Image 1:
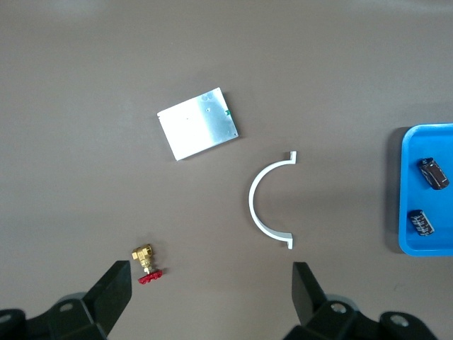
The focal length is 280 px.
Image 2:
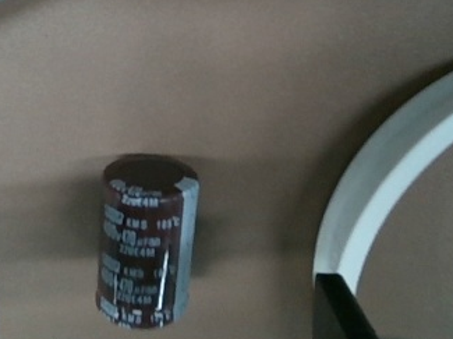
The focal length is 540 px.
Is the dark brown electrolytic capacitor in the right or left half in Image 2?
left
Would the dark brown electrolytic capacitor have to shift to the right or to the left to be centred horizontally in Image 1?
left
